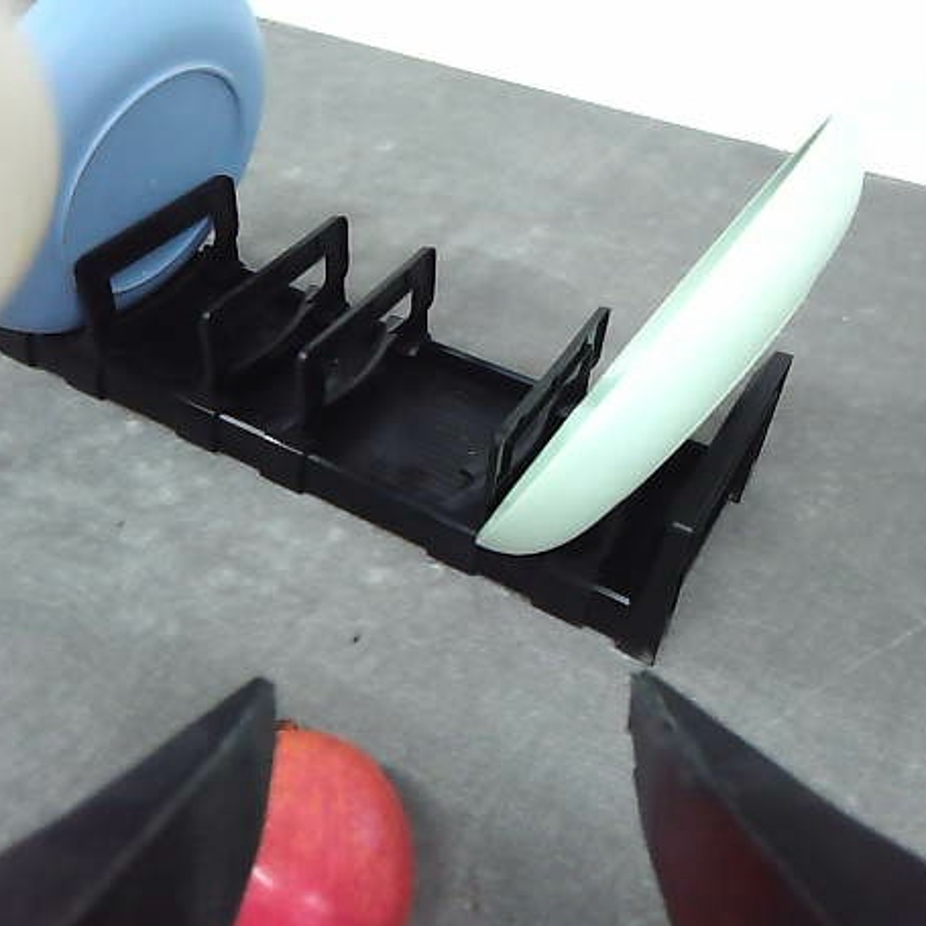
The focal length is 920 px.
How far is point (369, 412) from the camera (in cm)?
45.4
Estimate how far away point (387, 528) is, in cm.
40.7
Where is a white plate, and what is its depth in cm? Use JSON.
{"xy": [705, 336], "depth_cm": 25.6}
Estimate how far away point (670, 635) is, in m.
0.375
